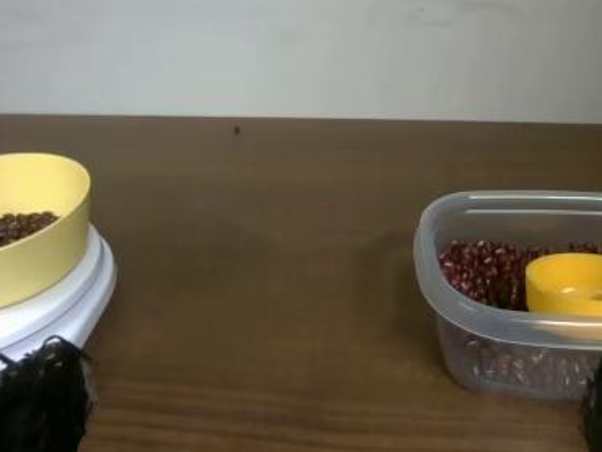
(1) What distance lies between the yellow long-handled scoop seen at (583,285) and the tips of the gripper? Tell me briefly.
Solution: The yellow long-handled scoop seen at (583,285) is 224 mm away.
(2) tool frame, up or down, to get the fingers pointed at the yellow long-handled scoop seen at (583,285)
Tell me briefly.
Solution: Go down.
